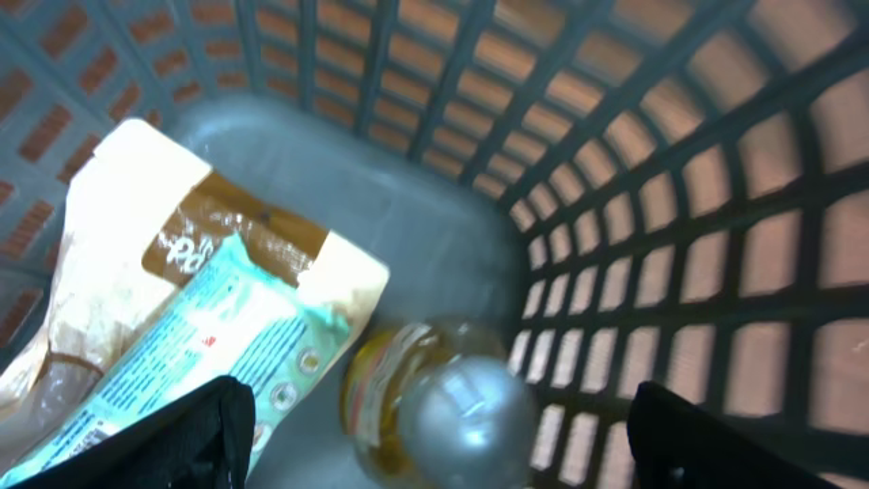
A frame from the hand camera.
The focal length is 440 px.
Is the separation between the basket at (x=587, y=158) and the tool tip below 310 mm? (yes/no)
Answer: yes
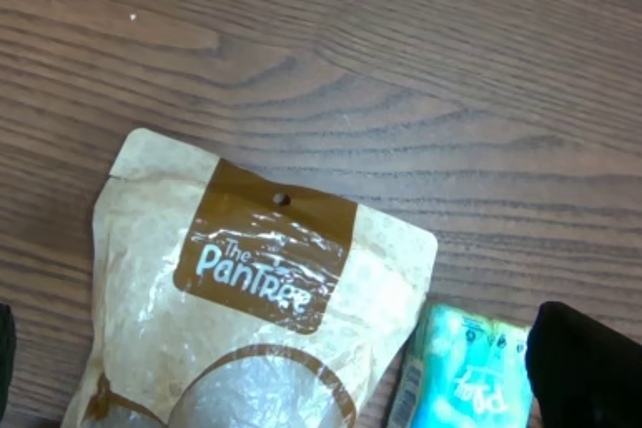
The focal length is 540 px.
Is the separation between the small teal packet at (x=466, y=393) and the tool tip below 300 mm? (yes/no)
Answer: yes
